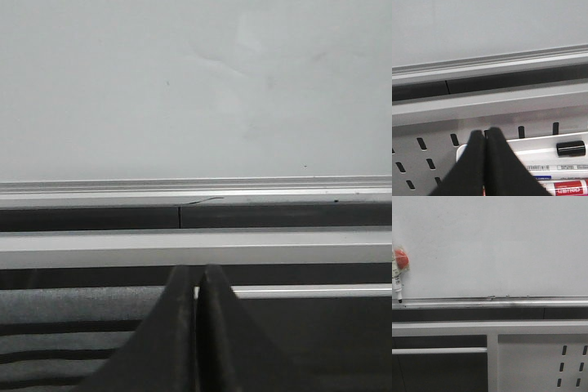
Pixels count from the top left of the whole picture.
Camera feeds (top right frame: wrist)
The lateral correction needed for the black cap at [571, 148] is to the right.
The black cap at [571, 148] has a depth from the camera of 32.0 cm.
